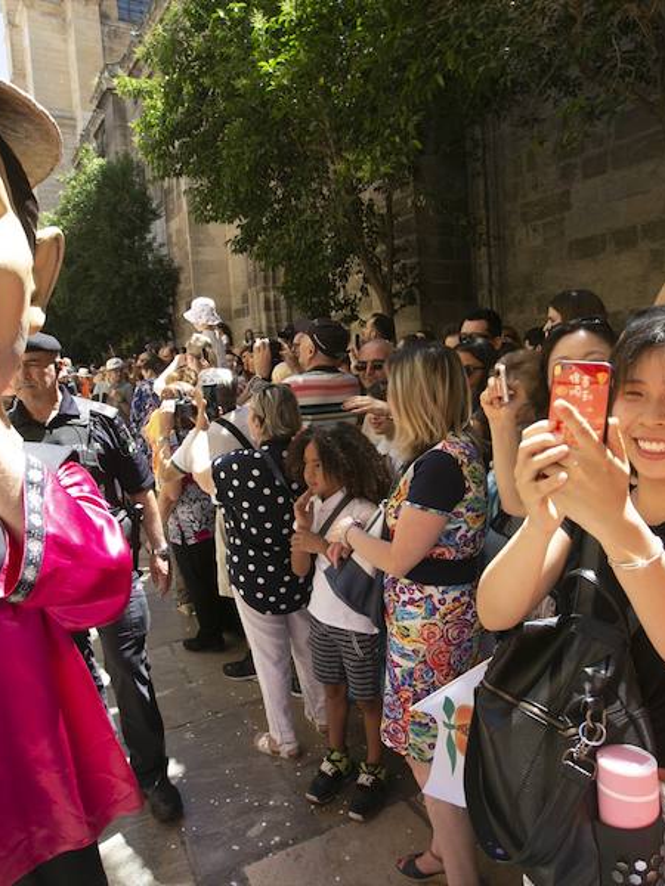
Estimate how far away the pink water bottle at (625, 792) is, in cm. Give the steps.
Endpoints: (629, 744), (629, 830)
Real size ≈ 14.7 cm
Size in the image = 830 - 744 = 86 px
Focal length ≈ 620 px
Distance from the camera = focal length * real size / size in the image = 620 * 14.7 / 86 = 106.0 cm
